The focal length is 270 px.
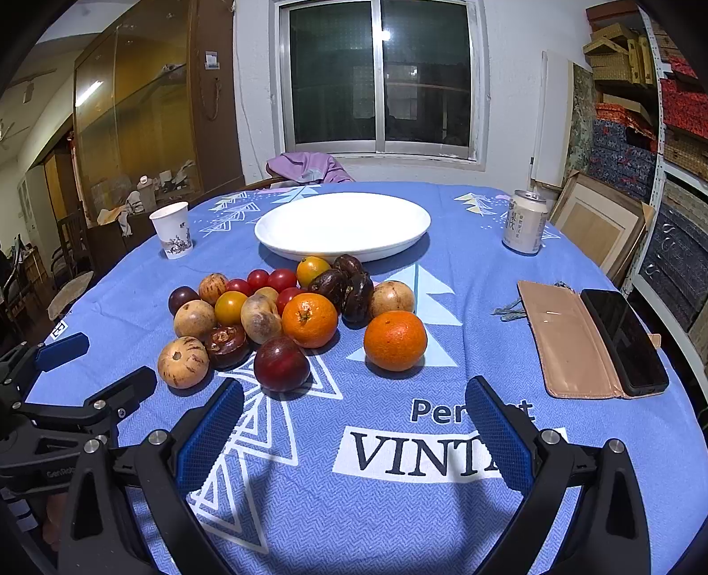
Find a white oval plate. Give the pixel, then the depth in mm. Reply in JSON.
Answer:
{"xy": [343, 226], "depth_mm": 431}

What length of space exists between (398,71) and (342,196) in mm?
1247

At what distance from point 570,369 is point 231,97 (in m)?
1.73

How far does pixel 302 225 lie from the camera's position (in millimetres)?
442

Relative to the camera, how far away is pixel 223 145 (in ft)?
3.93

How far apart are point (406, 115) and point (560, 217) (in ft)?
3.33

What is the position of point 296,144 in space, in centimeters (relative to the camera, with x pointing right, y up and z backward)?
(-35.0, 87.1, -148.7)

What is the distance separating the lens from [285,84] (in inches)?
49.00

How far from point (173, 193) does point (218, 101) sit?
54.5 cm

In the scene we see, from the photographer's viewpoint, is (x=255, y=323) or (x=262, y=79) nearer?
(x=255, y=323)

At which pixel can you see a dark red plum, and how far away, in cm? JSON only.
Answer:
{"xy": [281, 364], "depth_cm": 17.3}

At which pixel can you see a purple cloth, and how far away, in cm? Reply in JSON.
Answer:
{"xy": [307, 168], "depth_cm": 115.4}

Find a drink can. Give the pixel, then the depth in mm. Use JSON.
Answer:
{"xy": [525, 222], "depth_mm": 335}

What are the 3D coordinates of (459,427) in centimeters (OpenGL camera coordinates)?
(7.0, -9.1, -15.4)

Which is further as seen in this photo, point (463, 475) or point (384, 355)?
point (384, 355)

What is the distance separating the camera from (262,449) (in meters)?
0.14

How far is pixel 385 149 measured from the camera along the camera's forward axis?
141.4cm

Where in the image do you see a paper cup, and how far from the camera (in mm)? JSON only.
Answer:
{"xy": [172, 230], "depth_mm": 370}

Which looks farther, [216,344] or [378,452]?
[216,344]

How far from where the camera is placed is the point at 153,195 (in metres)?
1.08

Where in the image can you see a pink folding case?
(595, 341)

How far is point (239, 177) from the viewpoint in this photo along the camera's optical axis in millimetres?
1398

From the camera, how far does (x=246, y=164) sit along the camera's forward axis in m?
1.42
